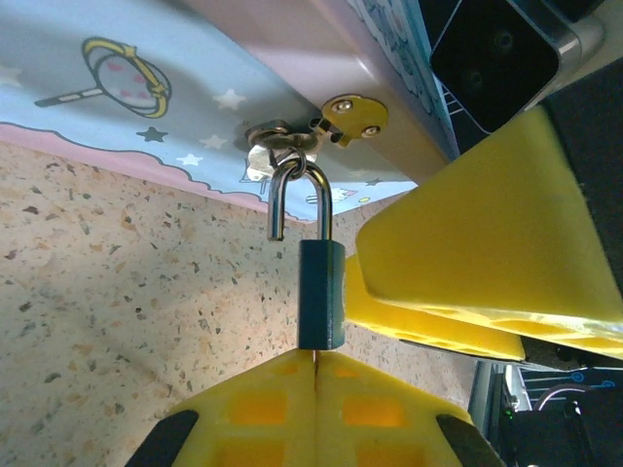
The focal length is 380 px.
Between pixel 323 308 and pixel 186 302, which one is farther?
pixel 186 302

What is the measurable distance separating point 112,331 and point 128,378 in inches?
0.49

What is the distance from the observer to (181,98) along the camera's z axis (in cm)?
7.9

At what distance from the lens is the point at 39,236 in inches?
3.31

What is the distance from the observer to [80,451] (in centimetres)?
8.0

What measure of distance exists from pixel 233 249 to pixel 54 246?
0.194 feet

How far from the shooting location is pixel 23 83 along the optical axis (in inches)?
2.72

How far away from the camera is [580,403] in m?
0.365

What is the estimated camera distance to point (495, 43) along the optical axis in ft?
0.392

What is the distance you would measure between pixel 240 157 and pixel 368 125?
0.126ft

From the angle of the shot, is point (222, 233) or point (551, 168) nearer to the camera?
point (551, 168)

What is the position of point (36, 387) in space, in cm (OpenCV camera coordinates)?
(-5.6, 3.1, 7.6)

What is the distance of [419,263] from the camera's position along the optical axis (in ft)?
0.212

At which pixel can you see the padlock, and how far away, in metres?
(321, 297), 0.091 metres

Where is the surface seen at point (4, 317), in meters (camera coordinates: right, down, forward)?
(-0.061, 0.017, 0.075)

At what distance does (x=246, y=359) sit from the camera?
128 millimetres

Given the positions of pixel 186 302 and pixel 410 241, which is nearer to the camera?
pixel 410 241

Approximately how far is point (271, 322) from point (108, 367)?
0.209 feet
